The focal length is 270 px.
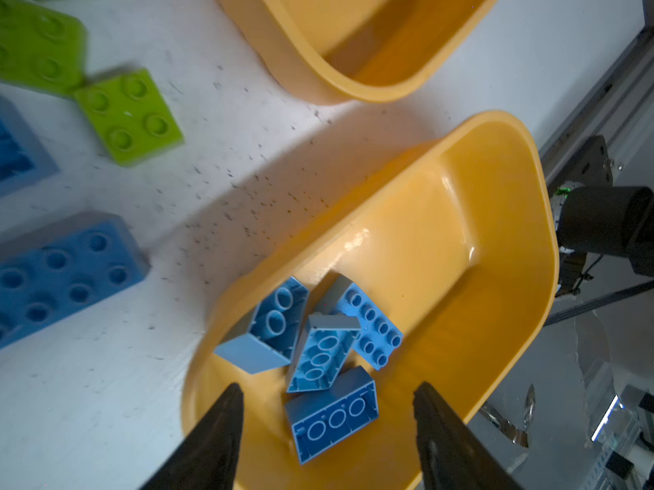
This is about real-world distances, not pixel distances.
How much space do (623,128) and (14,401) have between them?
59.9 cm

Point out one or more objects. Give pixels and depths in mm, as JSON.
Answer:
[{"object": "blue legos", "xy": [319, 352], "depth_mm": 172}]

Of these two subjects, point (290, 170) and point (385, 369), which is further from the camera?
point (385, 369)

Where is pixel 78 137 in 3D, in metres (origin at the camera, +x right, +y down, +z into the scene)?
(-0.120, -0.049, 0.133)

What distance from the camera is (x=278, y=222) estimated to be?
180mm

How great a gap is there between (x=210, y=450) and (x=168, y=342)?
114 mm

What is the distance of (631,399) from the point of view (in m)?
0.480

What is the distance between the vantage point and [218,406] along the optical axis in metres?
0.082

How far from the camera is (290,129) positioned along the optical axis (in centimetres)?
17.3

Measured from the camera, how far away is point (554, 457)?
390 millimetres

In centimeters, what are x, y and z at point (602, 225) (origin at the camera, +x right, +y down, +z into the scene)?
(24.9, -1.7, 24.8)

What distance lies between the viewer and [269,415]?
194 mm

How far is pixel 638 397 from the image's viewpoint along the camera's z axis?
49.2 centimetres

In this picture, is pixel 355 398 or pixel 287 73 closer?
pixel 287 73

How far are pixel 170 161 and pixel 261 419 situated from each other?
0.530ft

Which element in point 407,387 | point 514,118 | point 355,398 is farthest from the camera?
point 407,387

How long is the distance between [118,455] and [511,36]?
0.412 metres

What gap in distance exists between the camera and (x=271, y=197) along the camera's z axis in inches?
6.91
